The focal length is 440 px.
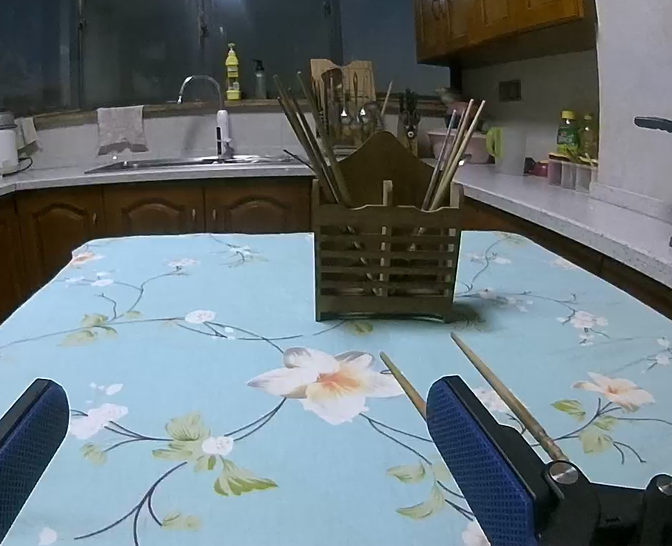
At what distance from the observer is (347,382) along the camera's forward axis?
331 millimetres

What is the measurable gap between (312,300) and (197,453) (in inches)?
10.19

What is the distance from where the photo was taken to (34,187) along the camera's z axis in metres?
1.235

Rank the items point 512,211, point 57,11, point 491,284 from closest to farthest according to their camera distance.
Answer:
point 491,284 → point 512,211 → point 57,11

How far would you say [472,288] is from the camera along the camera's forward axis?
52.9 cm

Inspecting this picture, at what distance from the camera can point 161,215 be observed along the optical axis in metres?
1.363

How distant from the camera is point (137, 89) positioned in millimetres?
1817

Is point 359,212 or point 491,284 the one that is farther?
point 491,284

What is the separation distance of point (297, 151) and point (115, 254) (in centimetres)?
139.4

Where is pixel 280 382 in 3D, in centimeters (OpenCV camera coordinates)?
(-4.0, 8.3, 32.5)

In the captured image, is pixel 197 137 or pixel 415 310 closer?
pixel 415 310

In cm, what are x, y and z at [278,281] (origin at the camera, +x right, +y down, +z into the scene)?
(-6.9, 1.1, 52.9)

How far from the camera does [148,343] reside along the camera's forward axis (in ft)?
1.192

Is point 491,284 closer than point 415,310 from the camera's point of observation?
No

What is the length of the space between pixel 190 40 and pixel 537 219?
1789mm

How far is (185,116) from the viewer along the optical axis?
5.799 feet

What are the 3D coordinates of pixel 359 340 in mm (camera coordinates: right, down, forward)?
(23, 61, 397)

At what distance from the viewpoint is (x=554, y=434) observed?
0.268m

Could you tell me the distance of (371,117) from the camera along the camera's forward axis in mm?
1746

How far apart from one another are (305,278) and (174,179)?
3.188 feet

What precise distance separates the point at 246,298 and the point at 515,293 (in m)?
0.325

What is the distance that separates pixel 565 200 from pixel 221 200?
1.033 m

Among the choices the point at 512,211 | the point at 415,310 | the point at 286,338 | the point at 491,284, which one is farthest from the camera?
the point at 512,211
